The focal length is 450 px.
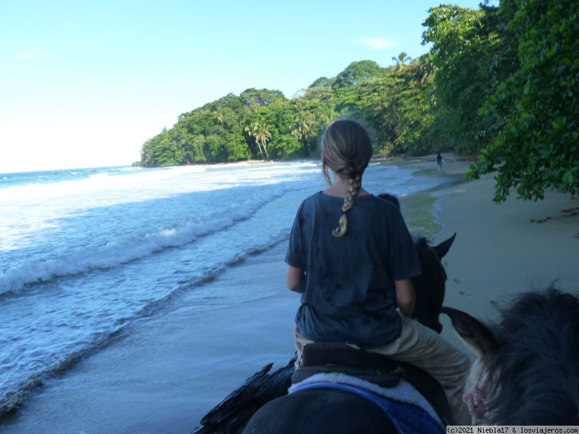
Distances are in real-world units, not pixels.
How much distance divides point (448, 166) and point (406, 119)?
14347 mm

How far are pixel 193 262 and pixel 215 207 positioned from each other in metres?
8.95

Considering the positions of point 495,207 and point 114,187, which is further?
point 114,187

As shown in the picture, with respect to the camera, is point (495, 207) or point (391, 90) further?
point (391, 90)

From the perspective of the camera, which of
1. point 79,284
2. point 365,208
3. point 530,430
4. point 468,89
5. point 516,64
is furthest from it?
point 468,89

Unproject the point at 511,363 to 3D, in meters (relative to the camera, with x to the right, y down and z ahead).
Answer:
(0.70, 0.46, 1.41)

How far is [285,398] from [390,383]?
1.21ft

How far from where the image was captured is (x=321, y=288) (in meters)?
1.82

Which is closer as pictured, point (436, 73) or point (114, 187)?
point (436, 73)

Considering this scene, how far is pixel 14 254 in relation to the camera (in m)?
9.70

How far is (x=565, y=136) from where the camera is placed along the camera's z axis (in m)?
4.57

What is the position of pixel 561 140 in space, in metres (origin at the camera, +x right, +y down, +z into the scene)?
(2.82, -0.79, 4.61)

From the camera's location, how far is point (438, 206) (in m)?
12.6

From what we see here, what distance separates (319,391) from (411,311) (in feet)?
2.08

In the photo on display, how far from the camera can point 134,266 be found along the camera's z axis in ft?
27.8

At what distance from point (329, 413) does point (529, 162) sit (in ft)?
15.8

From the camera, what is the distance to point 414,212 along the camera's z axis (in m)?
12.0

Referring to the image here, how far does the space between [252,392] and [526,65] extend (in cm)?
442

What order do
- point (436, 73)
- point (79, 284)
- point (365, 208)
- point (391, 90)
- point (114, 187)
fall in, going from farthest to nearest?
1. point (391, 90)
2. point (114, 187)
3. point (436, 73)
4. point (79, 284)
5. point (365, 208)

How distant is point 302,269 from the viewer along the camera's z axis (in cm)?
200

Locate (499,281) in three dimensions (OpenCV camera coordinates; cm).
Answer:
(248, 77, 527)

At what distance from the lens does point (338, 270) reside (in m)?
1.80

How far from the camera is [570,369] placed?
1.22 meters
